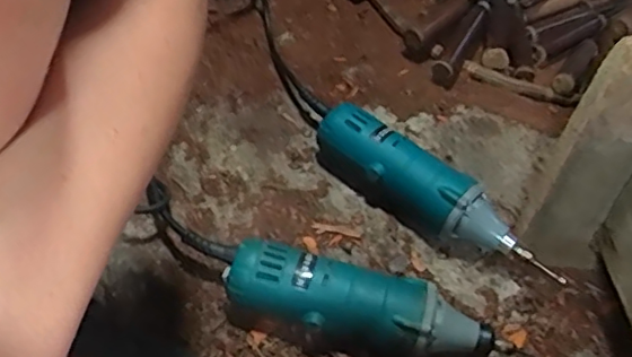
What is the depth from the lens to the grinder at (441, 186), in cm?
56.2
